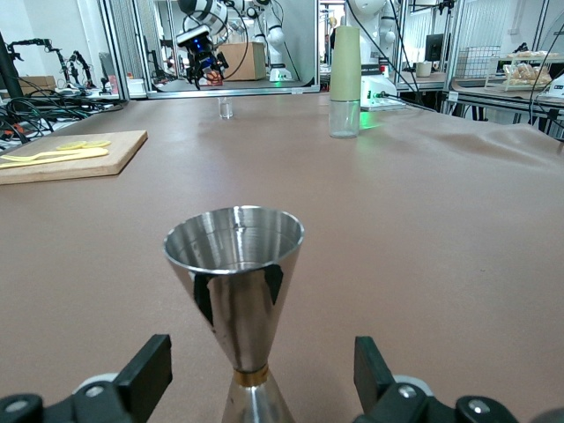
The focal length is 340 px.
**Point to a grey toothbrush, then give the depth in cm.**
Can't see any grey toothbrush.

